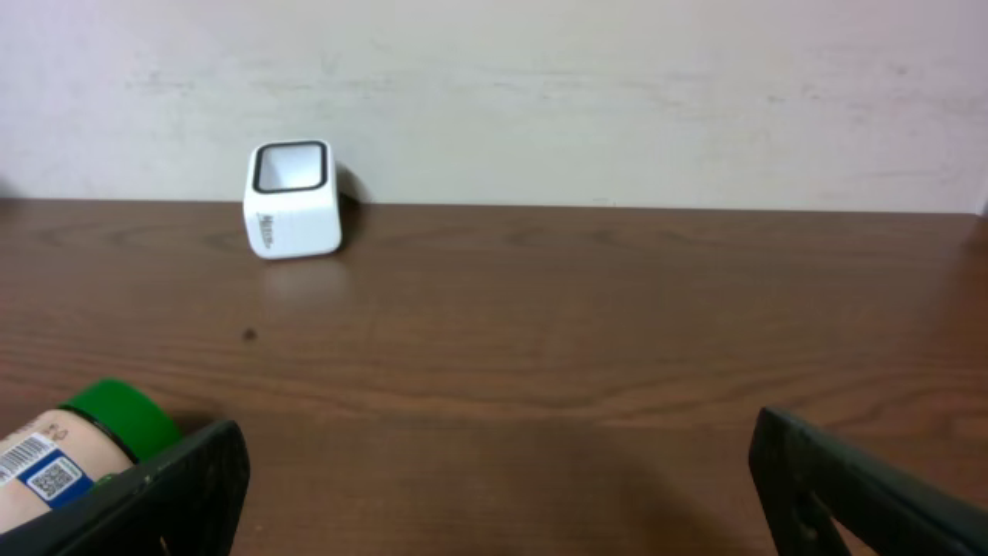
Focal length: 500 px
In a depth map coloured red for near and blue for far, would the white barcode scanner at (x=289, y=195) be redder than the green cap at (x=111, y=402)? Answer: no
Would the green cap at (x=111, y=402) need a longer hook than the white barcode scanner at (x=289, y=195) to pull it in to the camera? Answer: no
If the robot collected items in top-down order as shown in the photo, which of the white barcode scanner at (x=289, y=195) or the green cap at (x=111, y=402) would be collected later? Answer: the green cap
